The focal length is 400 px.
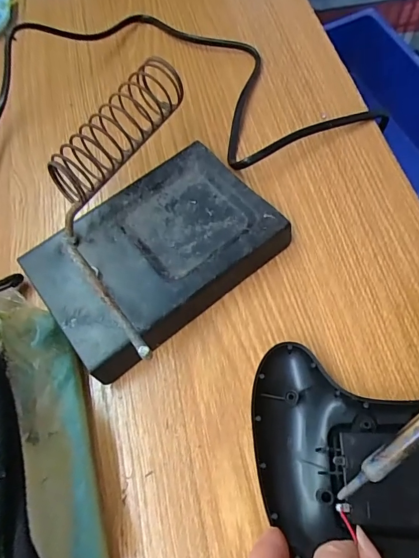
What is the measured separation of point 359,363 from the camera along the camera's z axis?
19.6 cm

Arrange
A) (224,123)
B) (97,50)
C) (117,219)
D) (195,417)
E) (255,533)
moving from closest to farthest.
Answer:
(255,533) → (195,417) → (117,219) → (224,123) → (97,50)

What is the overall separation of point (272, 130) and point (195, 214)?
0.091 metres

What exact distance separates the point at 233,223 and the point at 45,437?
141 mm

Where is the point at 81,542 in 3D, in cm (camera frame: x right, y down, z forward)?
(-5.5, 11.2, 16.7)

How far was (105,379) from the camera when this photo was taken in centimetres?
20.3

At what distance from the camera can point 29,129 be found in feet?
0.984

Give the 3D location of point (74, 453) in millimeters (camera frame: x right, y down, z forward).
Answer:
(-62, 80, 182)

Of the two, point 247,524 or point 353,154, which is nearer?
point 247,524

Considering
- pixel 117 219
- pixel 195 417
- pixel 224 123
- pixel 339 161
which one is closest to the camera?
pixel 195 417

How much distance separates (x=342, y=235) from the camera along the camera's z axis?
0.229 metres

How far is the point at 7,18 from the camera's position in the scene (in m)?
0.360

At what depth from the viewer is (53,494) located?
0.172 m

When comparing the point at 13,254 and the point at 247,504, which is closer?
the point at 247,504

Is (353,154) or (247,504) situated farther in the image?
(353,154)

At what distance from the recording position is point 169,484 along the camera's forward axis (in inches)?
7.18

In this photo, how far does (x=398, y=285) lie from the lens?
0.212 meters

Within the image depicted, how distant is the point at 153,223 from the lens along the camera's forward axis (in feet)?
0.752

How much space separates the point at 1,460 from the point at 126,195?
151mm

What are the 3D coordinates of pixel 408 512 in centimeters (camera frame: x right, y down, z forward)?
(7.9, 9.2, 15.6)

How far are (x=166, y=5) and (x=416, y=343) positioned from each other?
1.102ft

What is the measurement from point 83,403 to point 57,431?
1.7 cm

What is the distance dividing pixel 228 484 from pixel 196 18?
35.1 centimetres
